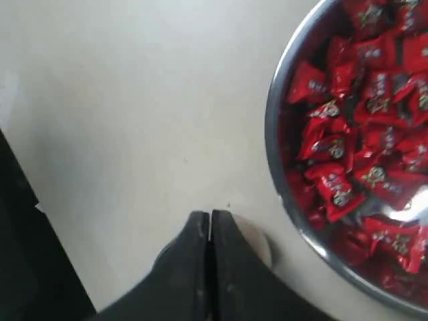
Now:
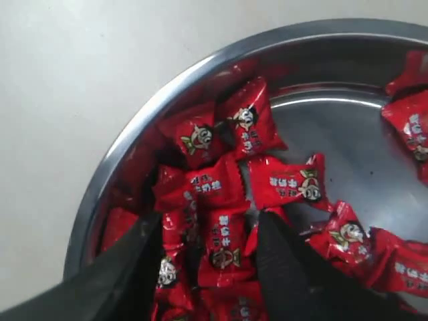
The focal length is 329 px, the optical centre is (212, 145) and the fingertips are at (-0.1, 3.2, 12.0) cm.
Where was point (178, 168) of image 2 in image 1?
[347, 39]
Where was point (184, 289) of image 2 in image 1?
[343, 121]
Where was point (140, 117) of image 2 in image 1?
out of view
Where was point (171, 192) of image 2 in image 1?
[340, 56]
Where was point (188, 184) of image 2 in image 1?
[353, 51]
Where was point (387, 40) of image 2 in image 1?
out of view
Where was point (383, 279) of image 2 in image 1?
out of view
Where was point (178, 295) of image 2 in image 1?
[339, 124]
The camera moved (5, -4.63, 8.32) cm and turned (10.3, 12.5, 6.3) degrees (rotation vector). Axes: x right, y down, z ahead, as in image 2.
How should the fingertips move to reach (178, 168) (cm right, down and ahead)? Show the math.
Same point in image 1: (347, 39)
Lens distortion: small
Without the rotation = (347, 39) rotated by (-10.3, -12.5, -6.3) degrees = (257, 97)
Disparity in x = 257 − 178 = 79 px
Pixels from centre = 257 − 212 = 45 px
Depth = (focal length × move right − pixels from centre × move ahead) ÷ disparity = (329 × 5 − 45 × 8.32) ÷ 79 = (1645 − 374.4) ÷ 79 = 1270.6 ÷ 79 = 16.1 cm
Right of the camera = (x − centre x) × depth ÷ focal length = (178 − 212) × 16.1 ÷ 329 = -1.7 cm
Down from the camera = (y − centre y) × depth ÷ focal length = (168 − 145) × 16.1 ÷ 329 = 1.1 cm
From the fingertips = (right, down, depth) − fingertips = (-1.7, 1.1, 16.1) − (-0.1, 3.2, 12.0) = (-1.6, -2.1, 4.1) cm
Between the fingers? no
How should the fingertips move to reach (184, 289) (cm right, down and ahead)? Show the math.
Same point in image 1: (343, 121)
Lens distortion: small
Without the rotation = (343, 121) rotated by (-10.3, -12.5, -6.3) degrees = (265, 170)
Disparity in y = 170 − 289 = -119 px
Pixels from centre = 170 − 145 = 25 px
Depth = (focal length × move down − pixels from centre × move ahead) ÷ disparity = (329 × (-4.63) − 25 × 8.32) ÷ (-119) = (-1523.27 − 208) ÷ (-119) = -1731.27 ÷ (-119) = 14.5 cm
Right of the camera = (x − centre x) × depth ÷ focal length = (184 − 212) × 14.5 ÷ 329 = -1.2 cm
Down from the camera = (y − centre y) × depth ÷ focal length = (289 − 145) × 14.5 ÷ 329 = 6.3 cm
From the fingertips = (right, down, depth) − fingertips = (-1.2, 6.3, 14.5) − (-0.1, 3.2, 12.0) = (-1.1, 3.1, 2.5) cm
Between the fingers? no
